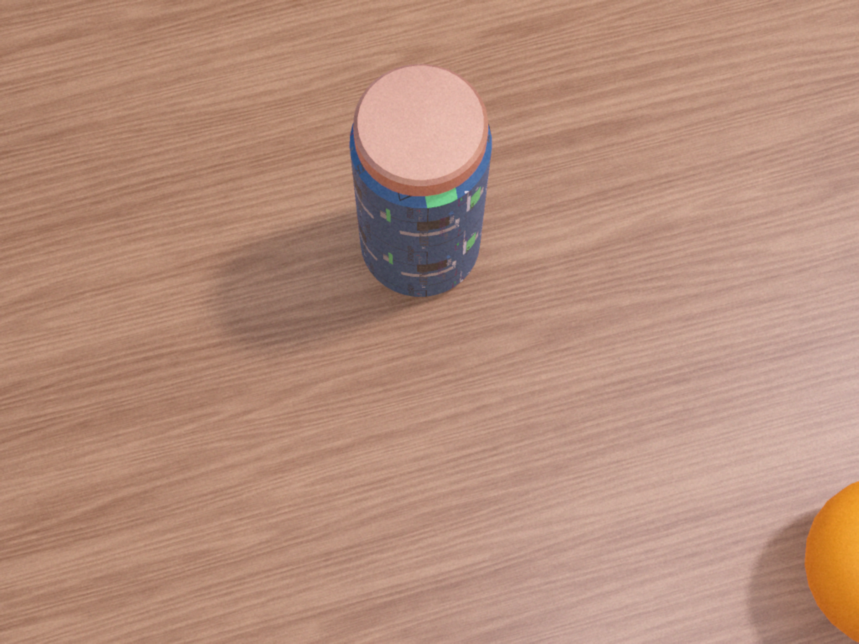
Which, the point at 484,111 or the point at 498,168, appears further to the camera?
the point at 498,168

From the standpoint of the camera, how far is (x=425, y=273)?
66.5 centimetres

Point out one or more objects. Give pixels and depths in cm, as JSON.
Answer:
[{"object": "jar", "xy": [420, 178], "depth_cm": 56.8}]

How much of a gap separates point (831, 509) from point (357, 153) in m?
0.27

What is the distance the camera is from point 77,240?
71.3 centimetres

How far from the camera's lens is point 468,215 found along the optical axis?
0.62 m

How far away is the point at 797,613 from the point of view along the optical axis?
655mm

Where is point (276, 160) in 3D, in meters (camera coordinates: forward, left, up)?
(0.728, 0.083, 0.088)

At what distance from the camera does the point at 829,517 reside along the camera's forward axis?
61.8cm

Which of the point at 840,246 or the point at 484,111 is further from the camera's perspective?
the point at 840,246

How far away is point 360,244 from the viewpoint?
71.4cm

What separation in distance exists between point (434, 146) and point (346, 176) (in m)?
0.16

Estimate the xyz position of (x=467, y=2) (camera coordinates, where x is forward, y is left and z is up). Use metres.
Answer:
(0.760, -0.022, 0.181)

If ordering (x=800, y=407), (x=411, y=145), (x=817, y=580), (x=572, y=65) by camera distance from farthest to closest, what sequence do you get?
(x=572, y=65)
(x=800, y=407)
(x=817, y=580)
(x=411, y=145)

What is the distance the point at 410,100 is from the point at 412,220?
5.4 centimetres

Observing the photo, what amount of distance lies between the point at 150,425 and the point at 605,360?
23.6 cm

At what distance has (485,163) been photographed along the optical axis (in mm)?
591

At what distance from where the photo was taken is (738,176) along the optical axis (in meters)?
0.73
